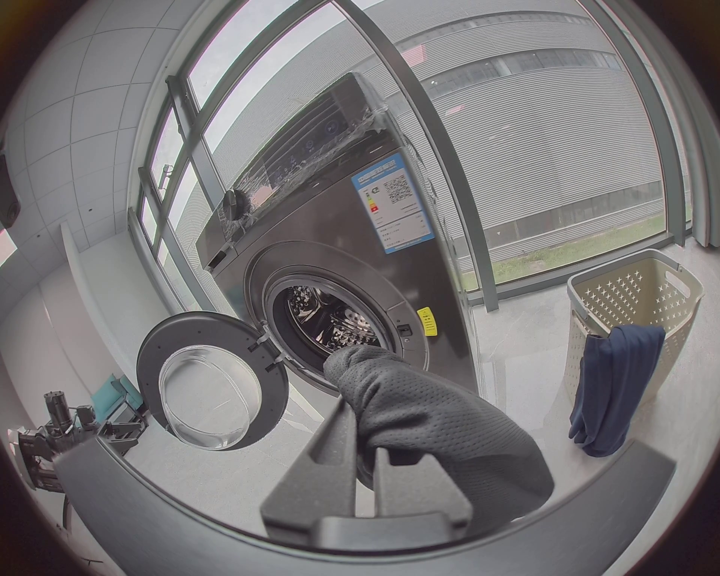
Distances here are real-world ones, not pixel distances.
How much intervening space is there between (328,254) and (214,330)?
1.255ft

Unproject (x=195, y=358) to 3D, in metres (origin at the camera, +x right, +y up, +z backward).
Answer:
(-0.411, -0.179, -0.377)

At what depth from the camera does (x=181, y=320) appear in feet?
1.25

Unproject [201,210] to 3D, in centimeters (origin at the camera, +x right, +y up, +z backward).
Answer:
(-148.0, 71.4, -142.4)

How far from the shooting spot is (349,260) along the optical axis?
294 millimetres

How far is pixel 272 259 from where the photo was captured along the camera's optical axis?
359mm

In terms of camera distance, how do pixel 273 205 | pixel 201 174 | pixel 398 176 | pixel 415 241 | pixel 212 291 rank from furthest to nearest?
pixel 212 291
pixel 201 174
pixel 273 205
pixel 415 241
pixel 398 176

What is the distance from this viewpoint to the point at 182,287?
2.18 m

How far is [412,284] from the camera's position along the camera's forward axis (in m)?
0.27

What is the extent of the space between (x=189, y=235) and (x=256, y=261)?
2.25 meters

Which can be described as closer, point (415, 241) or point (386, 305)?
point (415, 241)

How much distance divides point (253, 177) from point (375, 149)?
212mm

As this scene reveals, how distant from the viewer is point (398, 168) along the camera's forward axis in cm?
20.2

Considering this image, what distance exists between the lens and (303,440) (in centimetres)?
68.3

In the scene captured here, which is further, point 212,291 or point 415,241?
point 212,291

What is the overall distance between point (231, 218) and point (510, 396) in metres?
0.90

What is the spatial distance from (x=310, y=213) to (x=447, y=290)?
0.23 metres

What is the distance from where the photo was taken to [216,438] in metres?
0.40

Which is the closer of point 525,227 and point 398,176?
point 398,176

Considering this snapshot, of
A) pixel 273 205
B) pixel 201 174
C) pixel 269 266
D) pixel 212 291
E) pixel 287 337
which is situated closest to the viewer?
pixel 273 205

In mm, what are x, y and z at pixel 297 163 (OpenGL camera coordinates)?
(-86, 169, -231)

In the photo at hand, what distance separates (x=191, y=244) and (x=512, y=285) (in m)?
2.95

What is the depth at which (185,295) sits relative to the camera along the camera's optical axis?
7.383 ft
